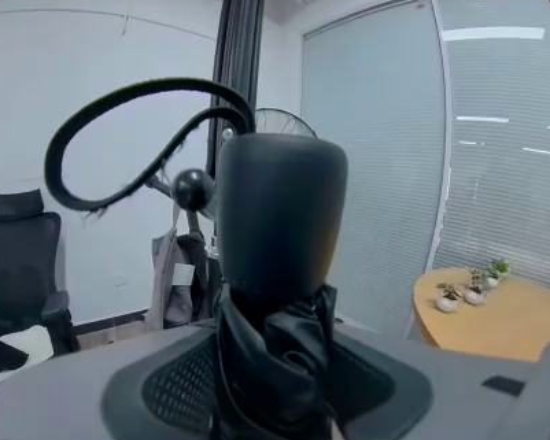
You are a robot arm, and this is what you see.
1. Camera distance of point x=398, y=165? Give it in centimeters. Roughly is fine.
114
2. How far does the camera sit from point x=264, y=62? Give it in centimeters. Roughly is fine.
149
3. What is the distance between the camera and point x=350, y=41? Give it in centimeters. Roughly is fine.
120
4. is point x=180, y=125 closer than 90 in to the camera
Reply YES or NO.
YES
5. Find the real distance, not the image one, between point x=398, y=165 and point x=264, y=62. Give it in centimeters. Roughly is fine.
133
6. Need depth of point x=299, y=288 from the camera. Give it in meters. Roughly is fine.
0.09
